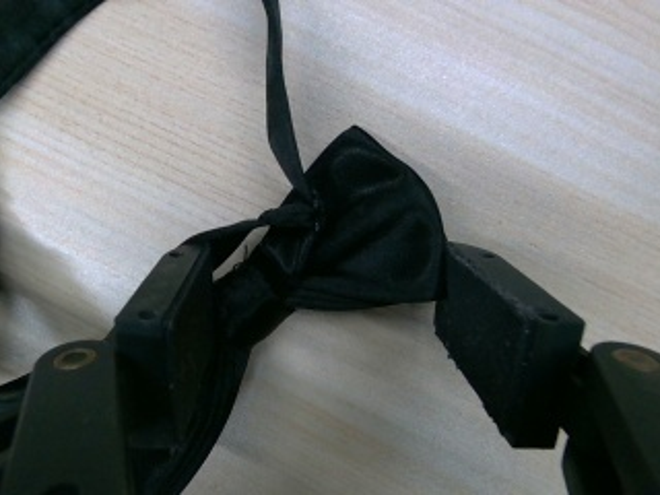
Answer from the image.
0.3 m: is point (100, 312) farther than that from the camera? No.
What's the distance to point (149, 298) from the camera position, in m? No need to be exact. 0.07 m.
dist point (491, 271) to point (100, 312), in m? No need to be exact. 0.10 m.
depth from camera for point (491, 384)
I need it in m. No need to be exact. 0.08 m.
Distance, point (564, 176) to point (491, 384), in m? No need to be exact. 0.07 m.
